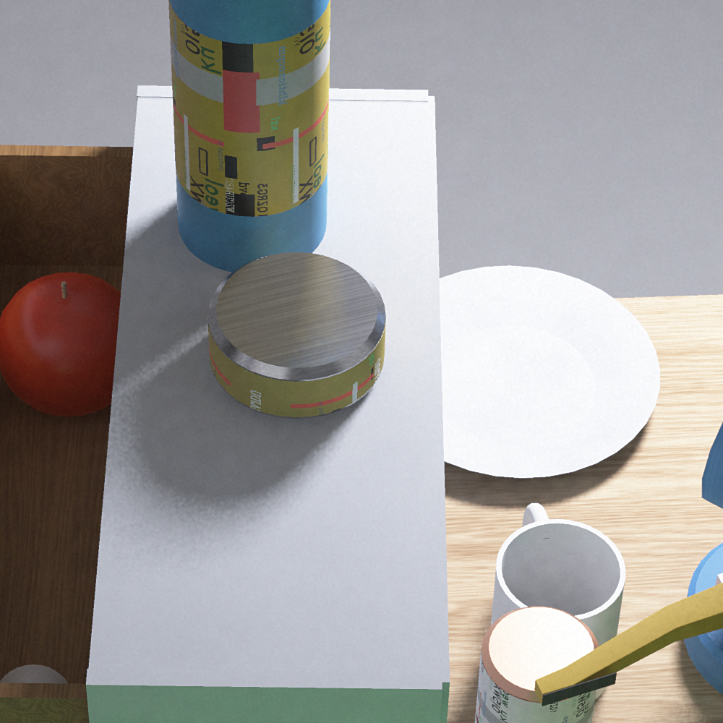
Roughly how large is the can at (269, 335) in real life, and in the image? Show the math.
Actual size ≈ 8.4 cm
Edge pixels: (208, 335), (384, 335)
Size in the image = 384 − 208 = 176 px
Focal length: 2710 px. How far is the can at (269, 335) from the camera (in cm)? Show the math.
Depth = focal length × actual size ÷ size in the image = 2710 × 8.4 ÷ 176 = 129.3 cm
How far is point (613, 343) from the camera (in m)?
1.807
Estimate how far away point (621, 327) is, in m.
1.812
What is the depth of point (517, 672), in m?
1.484
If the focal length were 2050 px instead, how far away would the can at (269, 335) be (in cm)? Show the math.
Depth = focal length × actual size ÷ size in the image = 2050 × 8.4 ÷ 176 = 97.8 cm
